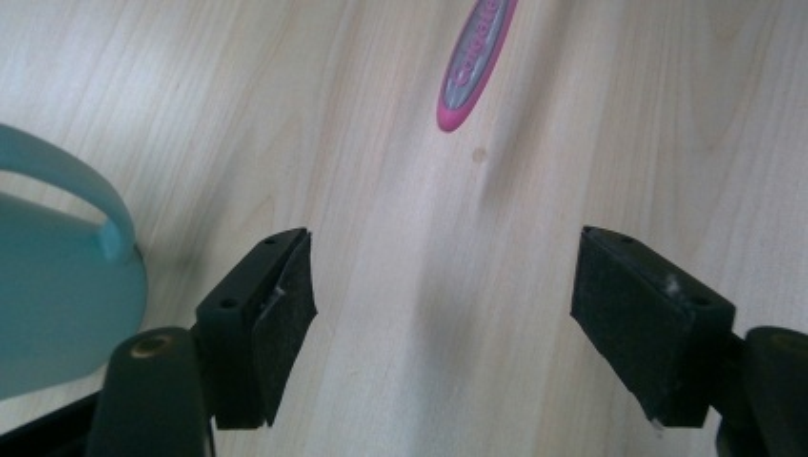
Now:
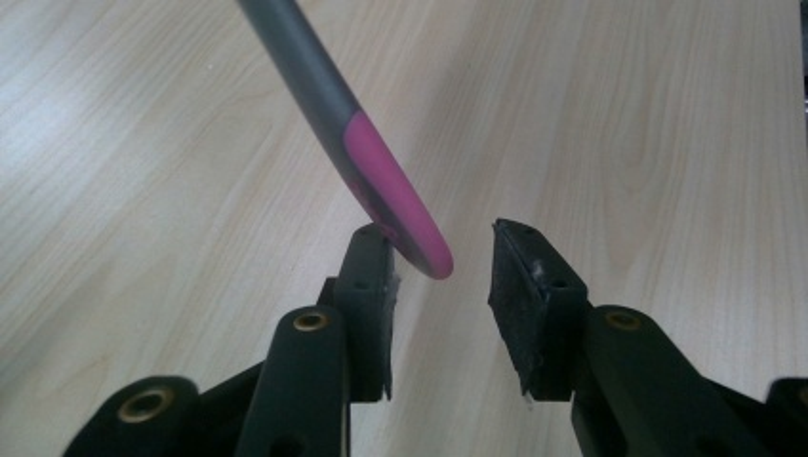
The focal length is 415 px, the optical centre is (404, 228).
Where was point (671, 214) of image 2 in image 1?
out of view
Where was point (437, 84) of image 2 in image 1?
out of view
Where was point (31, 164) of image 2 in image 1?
[169, 65]
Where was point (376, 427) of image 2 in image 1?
[496, 216]
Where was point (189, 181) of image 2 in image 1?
[295, 50]
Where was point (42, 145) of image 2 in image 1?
[172, 47]
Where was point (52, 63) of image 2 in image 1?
out of view
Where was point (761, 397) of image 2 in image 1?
out of view
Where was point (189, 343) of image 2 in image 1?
[330, 177]
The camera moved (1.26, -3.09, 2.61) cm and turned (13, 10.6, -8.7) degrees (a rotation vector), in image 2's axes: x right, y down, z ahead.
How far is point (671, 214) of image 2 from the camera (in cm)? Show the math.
In image 1: out of view, so can't triangulate
Depth ≈ 17.2 cm
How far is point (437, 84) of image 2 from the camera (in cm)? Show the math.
In image 1: out of view, so can't triangulate
Depth ≈ 20.4 cm
